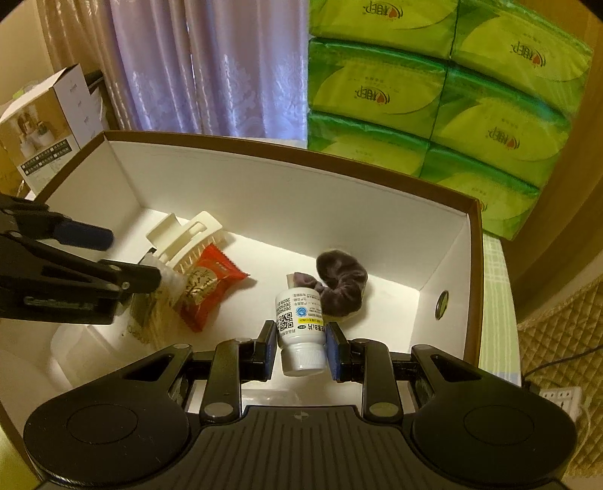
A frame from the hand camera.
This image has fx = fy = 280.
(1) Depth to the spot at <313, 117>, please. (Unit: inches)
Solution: 10.5 inches
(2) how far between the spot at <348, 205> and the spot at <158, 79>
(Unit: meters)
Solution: 1.332 meters
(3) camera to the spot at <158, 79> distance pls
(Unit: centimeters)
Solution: 99.3 centimeters
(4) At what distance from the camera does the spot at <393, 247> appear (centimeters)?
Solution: 20.6 centimeters
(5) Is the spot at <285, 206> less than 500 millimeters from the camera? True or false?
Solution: true
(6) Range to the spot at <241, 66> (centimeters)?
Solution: 95.6 centimeters
